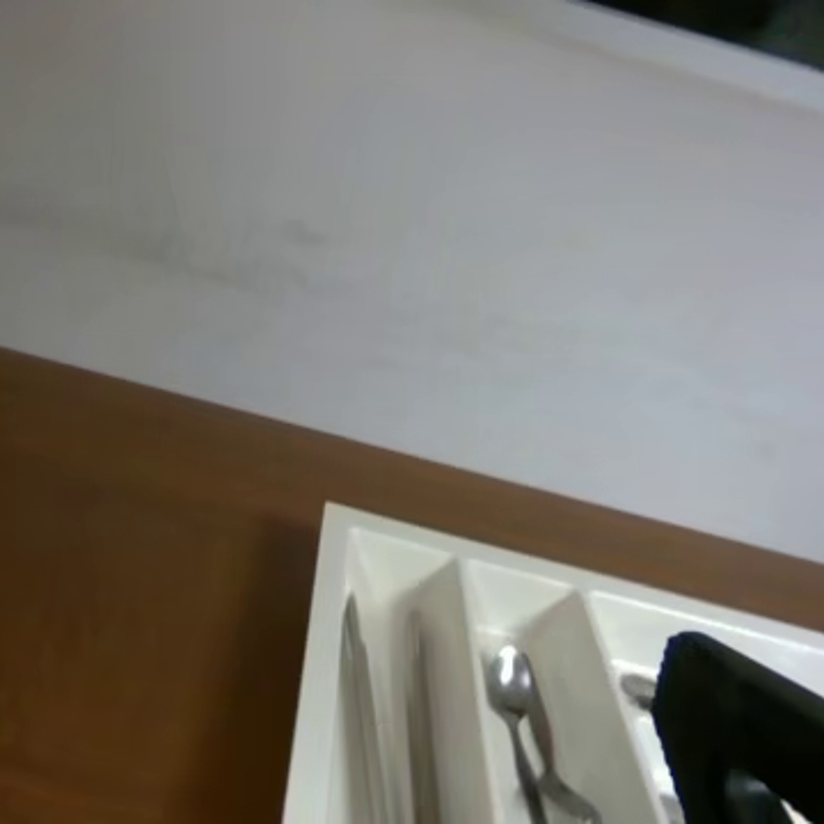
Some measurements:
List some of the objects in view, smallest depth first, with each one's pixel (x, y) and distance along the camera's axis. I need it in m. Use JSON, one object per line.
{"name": "silver knife", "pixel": [422, 763], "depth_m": 0.390}
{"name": "silver knife", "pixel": [355, 664], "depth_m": 0.426}
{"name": "silver spoon", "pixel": [509, 676], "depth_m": 0.454}

